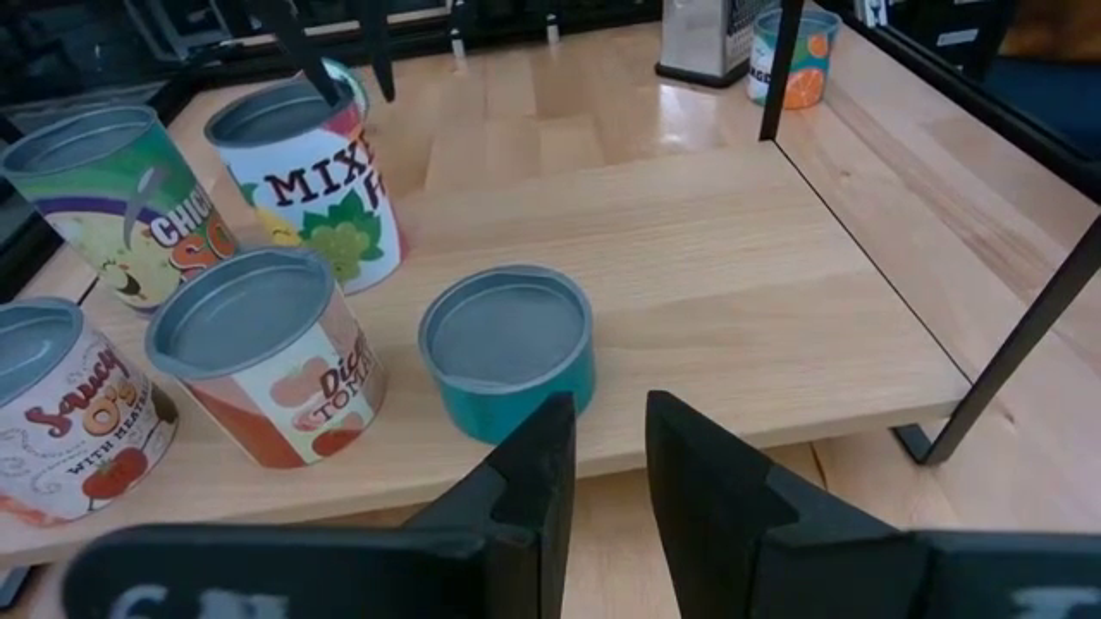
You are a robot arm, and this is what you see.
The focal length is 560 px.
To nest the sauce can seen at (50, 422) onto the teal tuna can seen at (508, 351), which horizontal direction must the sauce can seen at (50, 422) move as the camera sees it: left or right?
right

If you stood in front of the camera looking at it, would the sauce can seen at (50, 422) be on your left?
no

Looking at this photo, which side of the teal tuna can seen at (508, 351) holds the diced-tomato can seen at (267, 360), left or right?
left

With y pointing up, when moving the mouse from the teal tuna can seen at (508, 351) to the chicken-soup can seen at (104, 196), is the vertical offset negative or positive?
positive

